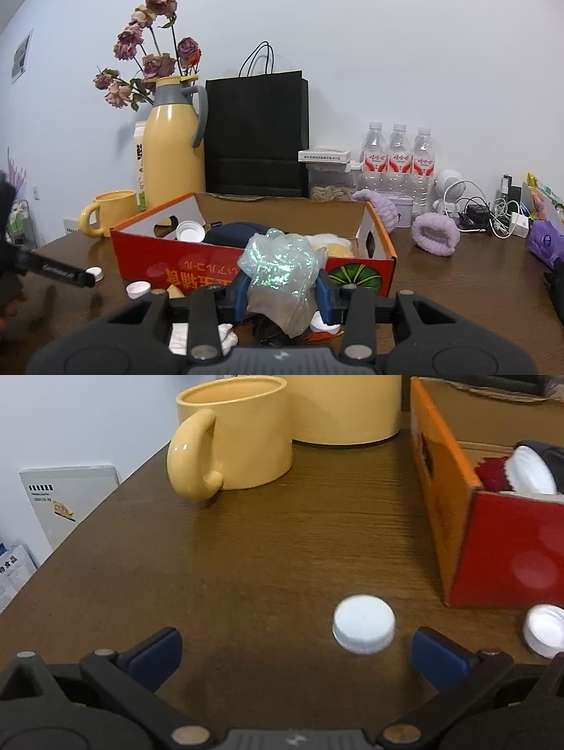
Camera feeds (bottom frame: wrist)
how wide is the white cap near x=363, y=624, more than 40 mm? True or false?
Answer:
False.
Please identify which of the upturned cap near x=551, y=631 and the desk near x=252, y=548 is nearest the camera.
Answer:
The upturned cap.
